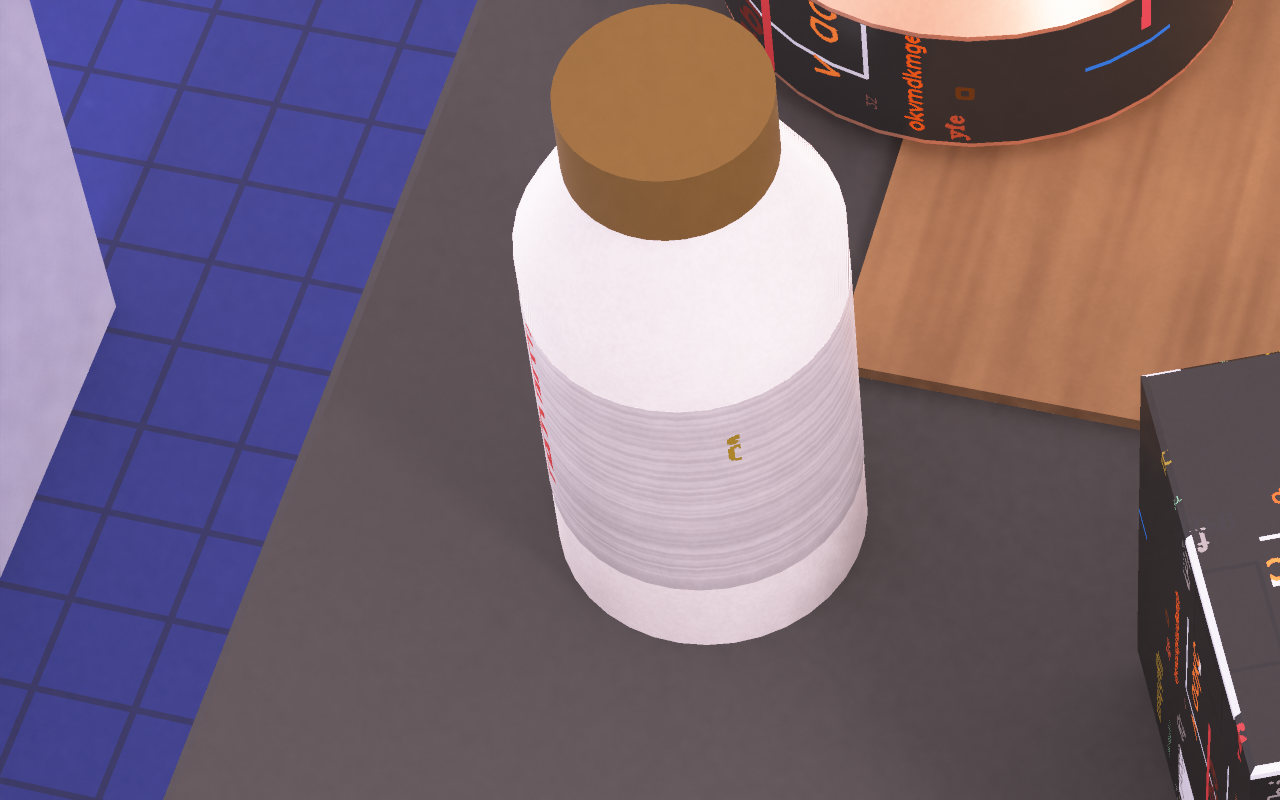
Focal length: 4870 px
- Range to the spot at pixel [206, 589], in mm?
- 1624 mm
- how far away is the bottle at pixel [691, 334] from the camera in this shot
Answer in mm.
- 655 mm
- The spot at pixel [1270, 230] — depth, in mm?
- 747 mm
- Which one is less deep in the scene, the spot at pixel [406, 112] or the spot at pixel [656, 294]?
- the spot at pixel [656, 294]
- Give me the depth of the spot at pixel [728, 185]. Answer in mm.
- 641 mm
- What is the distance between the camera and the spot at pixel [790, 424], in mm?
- 676 mm
